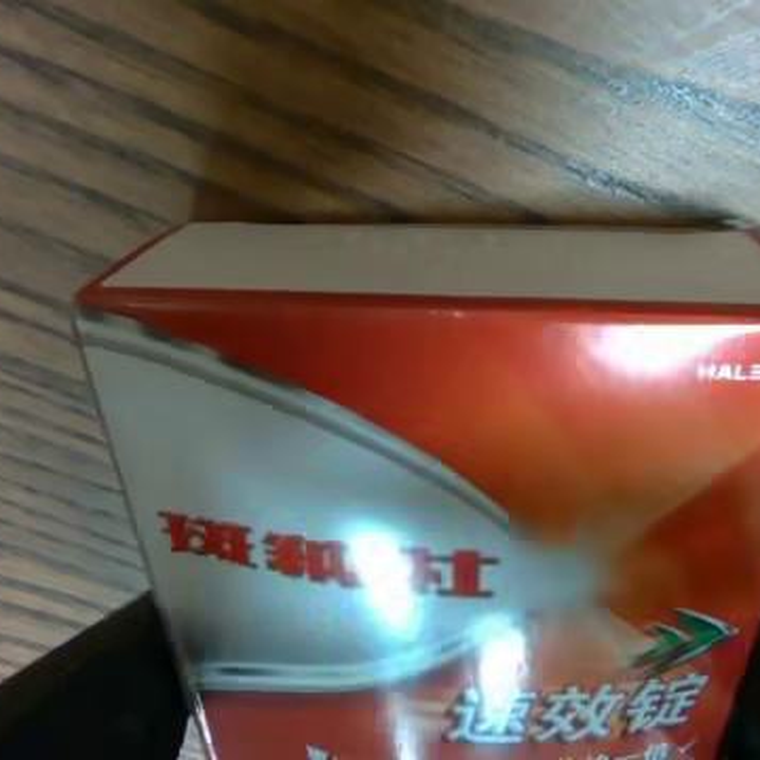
Which direction, up or down in its own view, must the hand go to point right at the red box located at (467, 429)?

Up.

